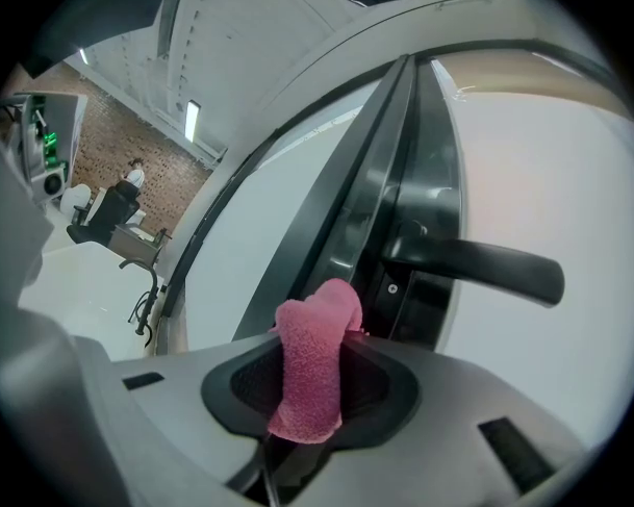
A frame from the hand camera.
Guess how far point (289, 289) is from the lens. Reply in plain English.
Roughly 15 centimeters from the viewpoint.

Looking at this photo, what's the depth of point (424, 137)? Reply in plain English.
20 centimeters from the camera.

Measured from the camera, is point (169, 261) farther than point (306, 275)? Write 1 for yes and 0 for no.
1

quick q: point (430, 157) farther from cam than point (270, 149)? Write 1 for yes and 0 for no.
0

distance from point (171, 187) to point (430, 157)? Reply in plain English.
Best guess: 434 centimeters.

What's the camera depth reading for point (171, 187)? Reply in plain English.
About 257 centimeters.

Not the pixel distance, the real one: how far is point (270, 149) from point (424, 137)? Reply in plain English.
Close to 192 centimeters.

